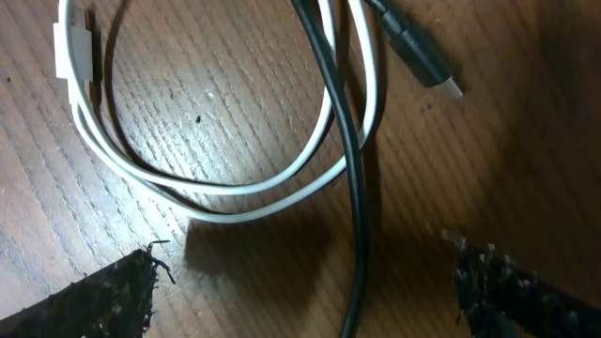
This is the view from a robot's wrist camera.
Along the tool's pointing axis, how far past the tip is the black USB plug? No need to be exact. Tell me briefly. I'd say 2 cm.
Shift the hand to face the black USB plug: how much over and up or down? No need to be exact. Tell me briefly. Move the gripper 3 cm right and 7 cm up.
